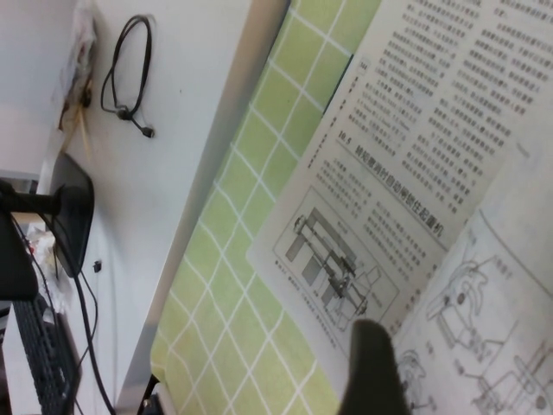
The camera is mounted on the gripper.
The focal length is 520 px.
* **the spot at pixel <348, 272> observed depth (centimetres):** 30.4
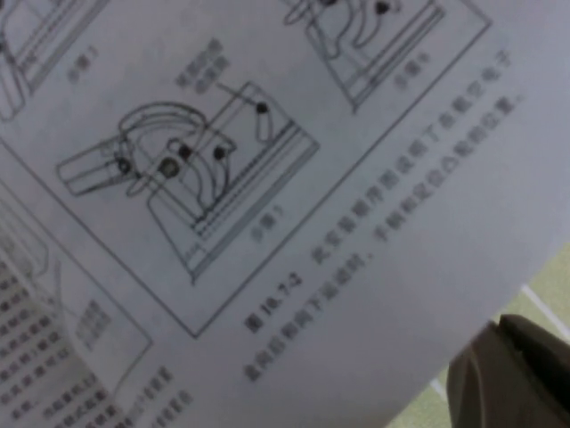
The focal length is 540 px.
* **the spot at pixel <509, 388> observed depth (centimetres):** 8.2
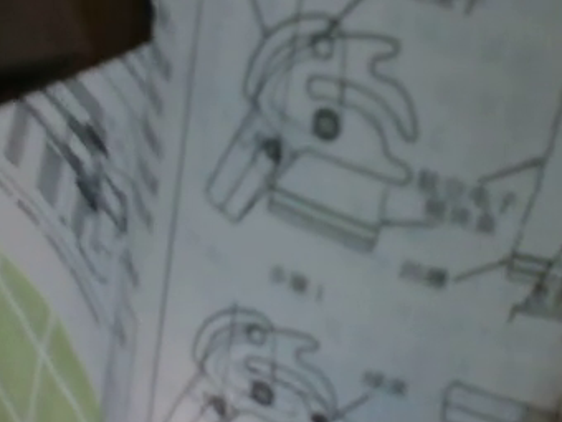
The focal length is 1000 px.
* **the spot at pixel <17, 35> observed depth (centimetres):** 20.8
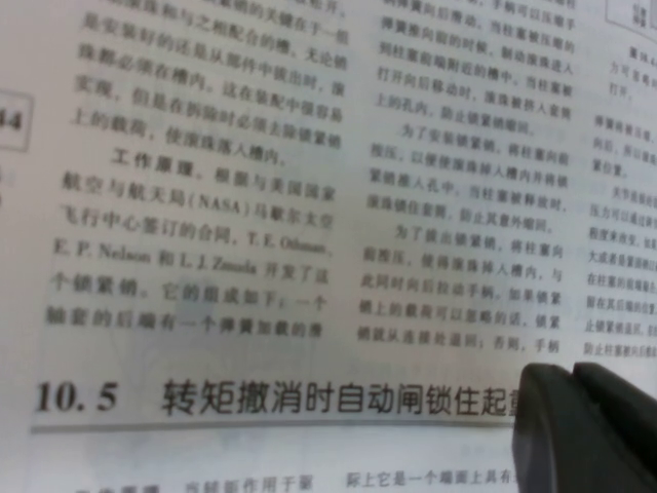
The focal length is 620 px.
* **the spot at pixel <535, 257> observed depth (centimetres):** 14.5
